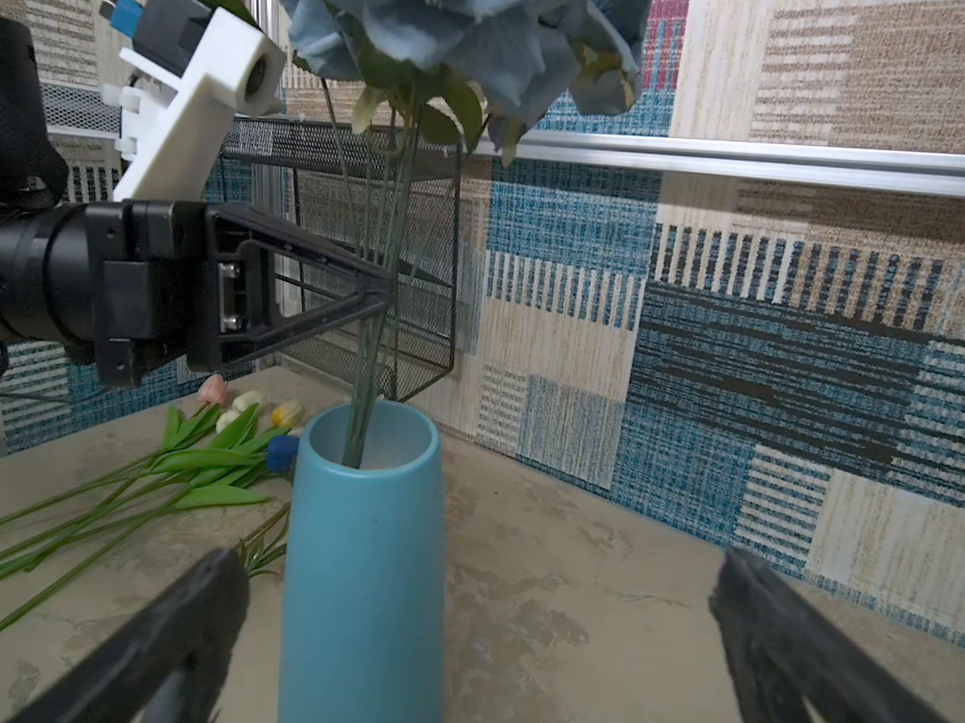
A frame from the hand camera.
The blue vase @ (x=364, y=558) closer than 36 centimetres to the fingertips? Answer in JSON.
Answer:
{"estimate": true}
